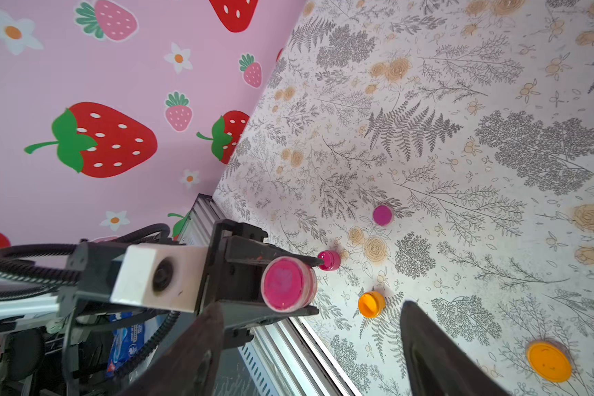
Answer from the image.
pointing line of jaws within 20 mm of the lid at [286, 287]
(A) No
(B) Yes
A
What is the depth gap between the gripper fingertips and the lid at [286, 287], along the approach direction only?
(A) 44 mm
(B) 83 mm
A
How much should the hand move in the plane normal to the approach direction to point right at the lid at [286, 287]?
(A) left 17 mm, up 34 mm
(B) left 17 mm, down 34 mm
B
